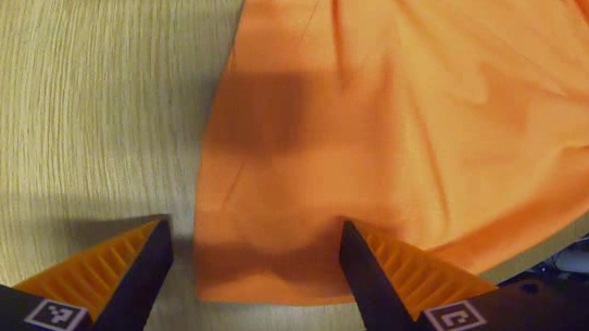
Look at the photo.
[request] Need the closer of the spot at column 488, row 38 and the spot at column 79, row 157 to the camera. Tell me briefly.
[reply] The spot at column 79, row 157, it seems.
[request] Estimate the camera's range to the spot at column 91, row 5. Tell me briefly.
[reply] Around 14.2 cm.
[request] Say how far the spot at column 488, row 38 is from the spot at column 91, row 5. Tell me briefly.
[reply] 22.8 cm or so.
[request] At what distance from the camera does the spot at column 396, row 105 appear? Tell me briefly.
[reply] About 15.8 cm from the camera.
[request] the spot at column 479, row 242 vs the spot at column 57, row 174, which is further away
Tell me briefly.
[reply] The spot at column 479, row 242 is deeper.
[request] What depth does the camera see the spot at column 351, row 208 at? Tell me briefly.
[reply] Its depth is about 15.4 cm.
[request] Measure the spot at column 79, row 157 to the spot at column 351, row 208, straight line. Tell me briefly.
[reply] Approximately 12.6 cm.
